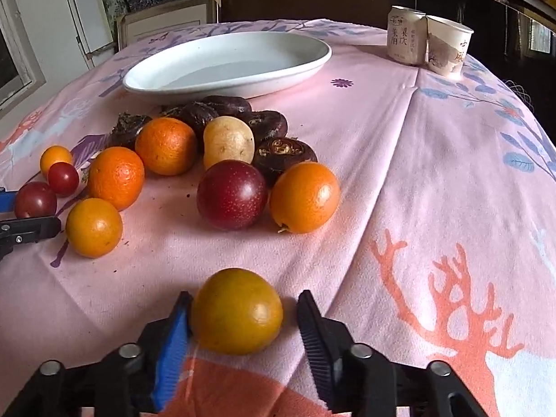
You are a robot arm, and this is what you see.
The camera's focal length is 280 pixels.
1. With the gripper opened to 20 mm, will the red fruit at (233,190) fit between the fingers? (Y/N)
N
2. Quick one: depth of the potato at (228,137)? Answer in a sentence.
That's 163 mm.
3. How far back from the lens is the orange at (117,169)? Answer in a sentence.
It's about 162 mm away.
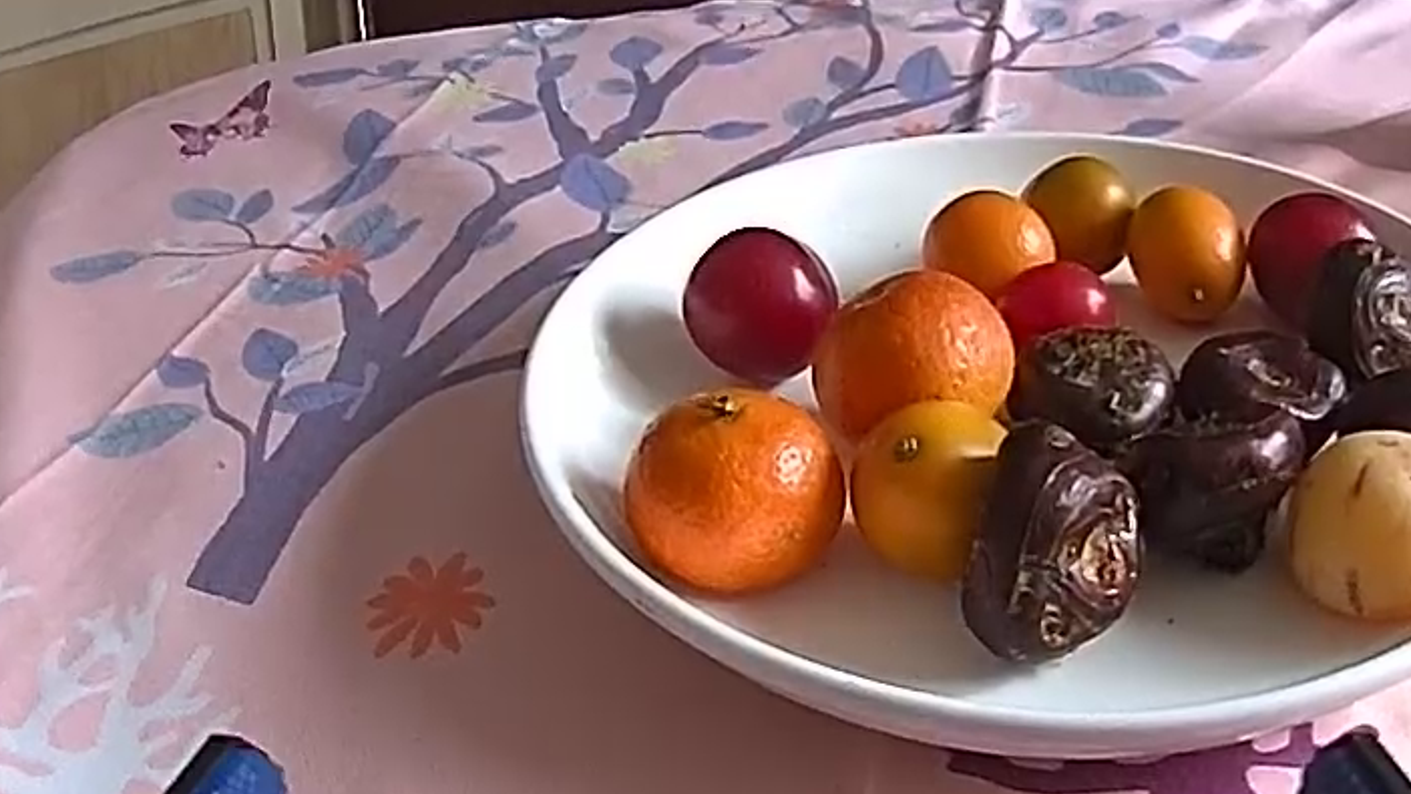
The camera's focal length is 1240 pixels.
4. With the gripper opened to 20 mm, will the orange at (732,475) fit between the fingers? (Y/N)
N
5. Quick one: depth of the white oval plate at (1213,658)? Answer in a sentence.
That's 233 mm.
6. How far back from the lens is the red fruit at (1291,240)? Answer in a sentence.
It's about 318 mm away.
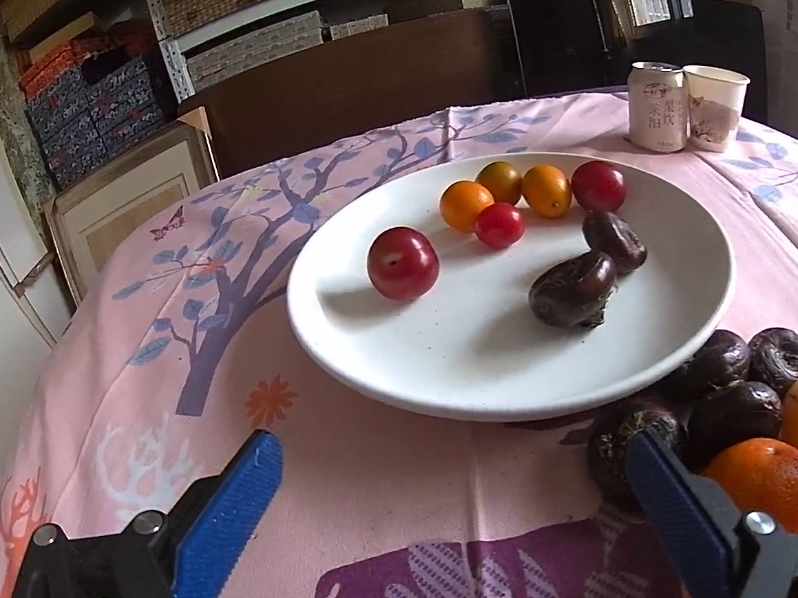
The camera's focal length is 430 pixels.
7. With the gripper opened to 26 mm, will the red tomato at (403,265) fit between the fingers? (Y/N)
N
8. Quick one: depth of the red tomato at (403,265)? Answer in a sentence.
That's 222 mm.
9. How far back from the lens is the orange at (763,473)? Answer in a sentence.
It's about 101 mm away.
